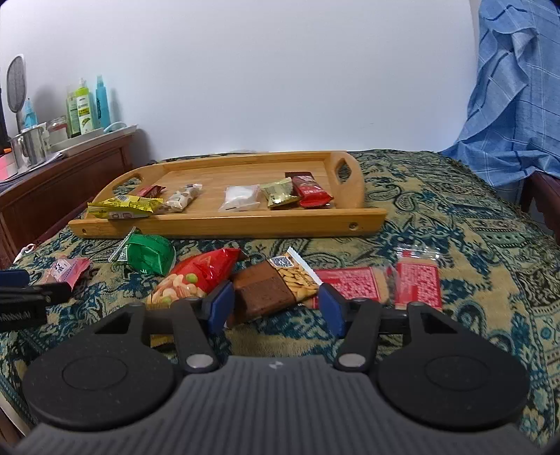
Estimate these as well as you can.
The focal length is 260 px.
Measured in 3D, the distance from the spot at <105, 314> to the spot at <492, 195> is 21.8 in.
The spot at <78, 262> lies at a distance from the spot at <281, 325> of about 8.3 in.
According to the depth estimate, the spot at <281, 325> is 6.5 in from the camera.
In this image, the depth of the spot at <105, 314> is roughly 6.9 in.
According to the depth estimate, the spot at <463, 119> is 22.5 in from the camera.
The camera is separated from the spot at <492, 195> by 13.2 in.
